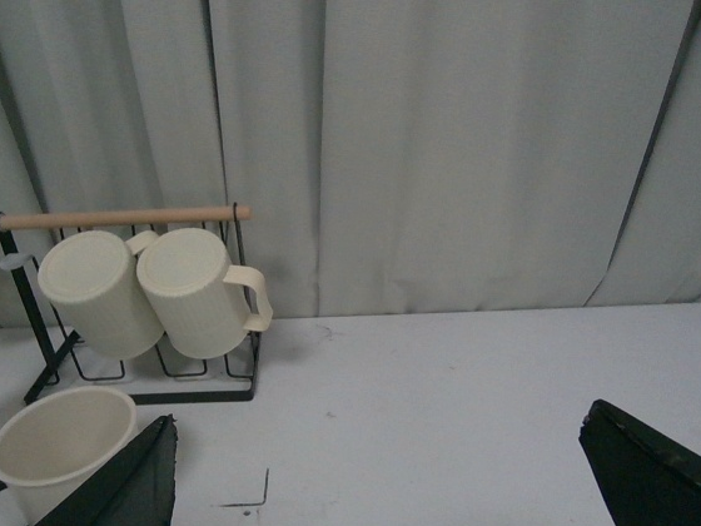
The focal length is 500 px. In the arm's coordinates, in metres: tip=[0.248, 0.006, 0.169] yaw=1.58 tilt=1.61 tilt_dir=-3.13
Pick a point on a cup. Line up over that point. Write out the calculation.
Cup: pixel (49, 453)
Spot straight below the gripper: below the image
Error right in the image ≈ -0.220 m
Error up in the image ≈ 0.201 m
Image right, in the arm's axes = (cos(yaw), sin(yaw)) = (cos(1.58), sin(1.58)) = (-0.009, 1.000)
Image up, in the arm's axes = (-sin(yaw), cos(yaw)) = (-1.000, -0.009)
Move = error right × image right + error up × image up = -0.220 × (-0.009, 1.000) + 0.201 × (-1.000, -0.009) = (-0.199, -0.222) m
Goal = tip + move = (0.248, 0.006) + (-0.199, -0.222) = (0.049, -0.216) m
Length of the move = √((-0.199)² + (-0.222)²) = 0.298 m
Lined up before moving (within 0.02 m)? 0.298 ≥ 0.02, so no
